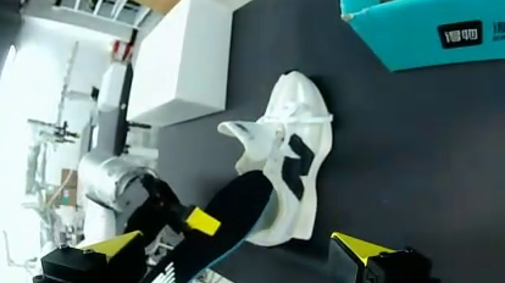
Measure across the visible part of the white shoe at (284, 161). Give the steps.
Physical span ≈ 23.3 cm
Endpoints: (269, 103), (305, 238)
Span in pixels = √((305 - 269)² + (238 - 103)²) = 140 px
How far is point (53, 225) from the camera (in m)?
1.383
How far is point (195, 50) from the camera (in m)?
0.581
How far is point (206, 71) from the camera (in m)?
0.600
